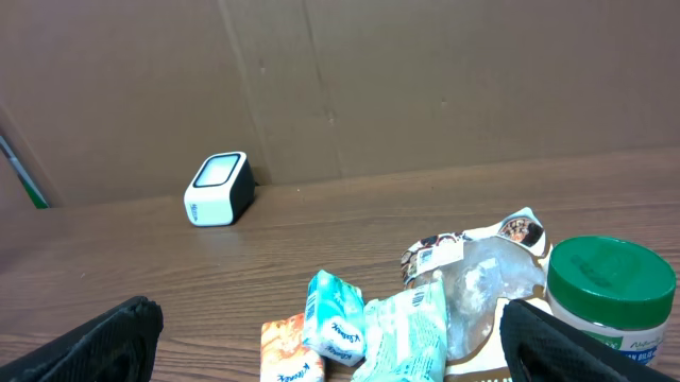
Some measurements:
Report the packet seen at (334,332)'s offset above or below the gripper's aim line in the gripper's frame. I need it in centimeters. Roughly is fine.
Move the gripper 15 centimeters down.
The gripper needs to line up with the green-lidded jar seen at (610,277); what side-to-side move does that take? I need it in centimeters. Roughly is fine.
That's 17 centimeters to the right.
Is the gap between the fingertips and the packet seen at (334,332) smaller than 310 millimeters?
Yep.
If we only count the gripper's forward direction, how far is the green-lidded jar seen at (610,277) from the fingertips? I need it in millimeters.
Around 103 millimeters to go.
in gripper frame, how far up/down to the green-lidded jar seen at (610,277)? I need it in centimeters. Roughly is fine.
Move the gripper 7 centimeters down.
